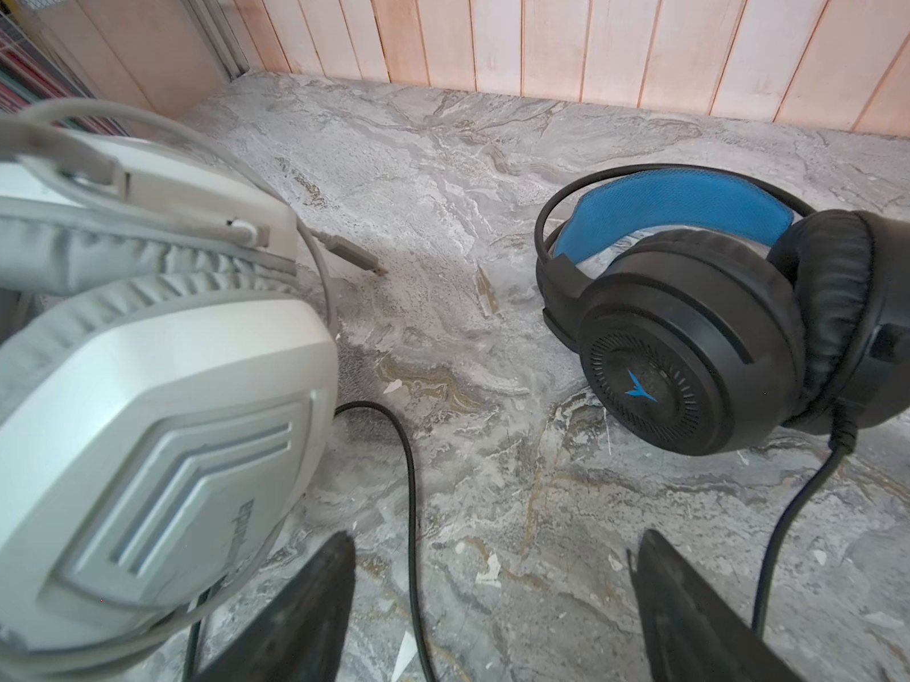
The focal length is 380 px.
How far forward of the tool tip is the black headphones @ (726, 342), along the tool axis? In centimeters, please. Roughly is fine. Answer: around 6 centimeters
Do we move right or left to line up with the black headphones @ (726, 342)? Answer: right
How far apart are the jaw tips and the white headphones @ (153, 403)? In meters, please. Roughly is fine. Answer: around 0.08 meters
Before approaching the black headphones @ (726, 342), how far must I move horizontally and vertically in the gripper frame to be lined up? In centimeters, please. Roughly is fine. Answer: 9 centimeters right, then 2 centimeters up
